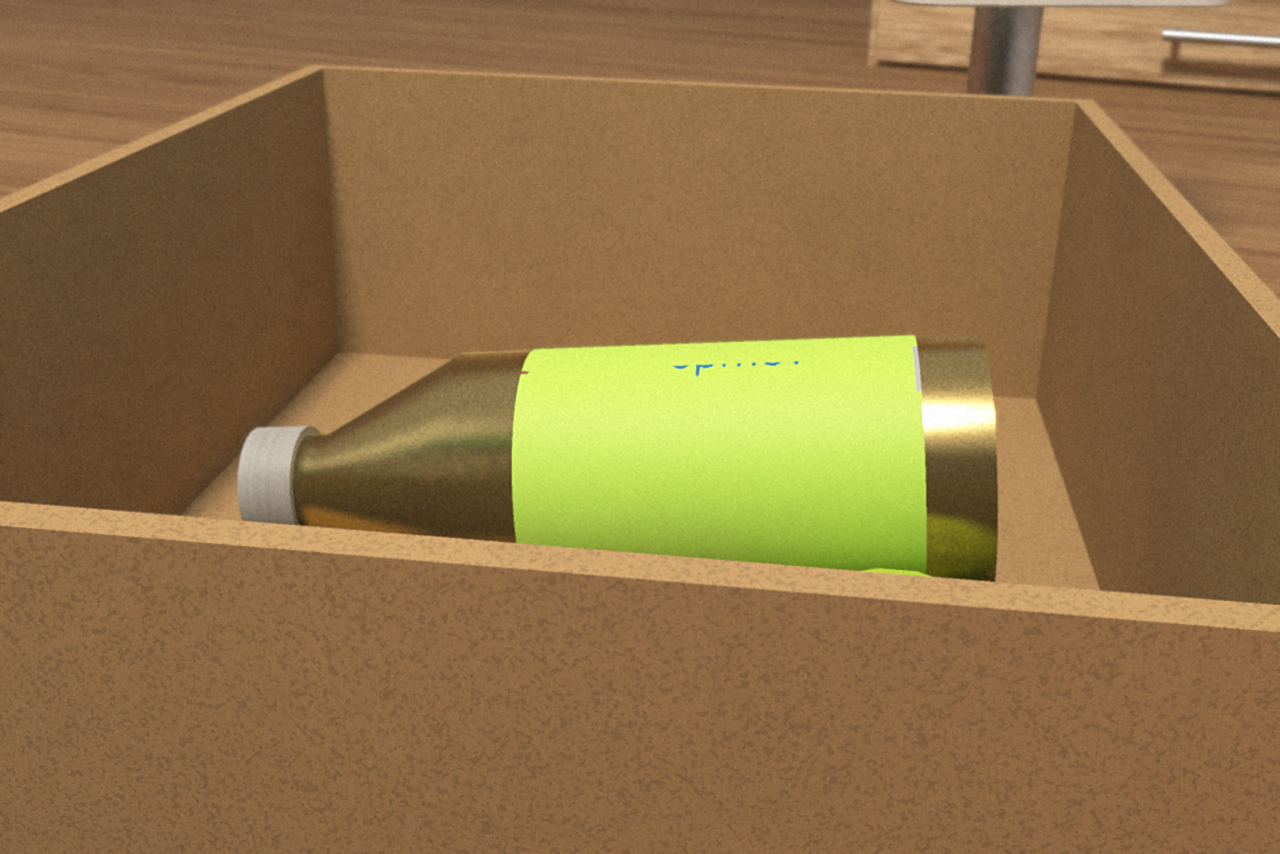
Operator: which is nearer, the spot at (516, 734) or the bottle @ (669, 454)
[A] the bottle @ (669, 454) [B] the spot at (516, 734)
Robot: B
Operator: Is the spot at (520, 205) nearer the camera than the spot at (901, 414), or is it the reverse?
[A] the spot at (901, 414) [B] the spot at (520, 205)
Robot: A
Operator: What's the distance to the spot at (907, 406) from the camera position?
[A] 0.17 meters [B] 0.32 meters [C] 0.58 meters [D] 1.07 meters
Robot: B
Operator: In terms of depth, which comes first from the camera: the spot at (135, 619) or the spot at (346, 189)?
[A] the spot at (346, 189) [B] the spot at (135, 619)
Robot: B
Operator: the depth at the spot at (442, 580)?
[A] 0.19 meters [B] 0.13 meters
Robot: A
Operator: Determine the distance from the bottle @ (669, 454) to the spot at (520, 205).
[A] 0.13 meters [B] 0.28 meters [C] 0.19 meters
Robot: B
Operator: Judging from the image, how far is the spot at (346, 189) from the spot at (901, 414)?
[A] 0.33 meters [B] 0.17 meters
Robot: A
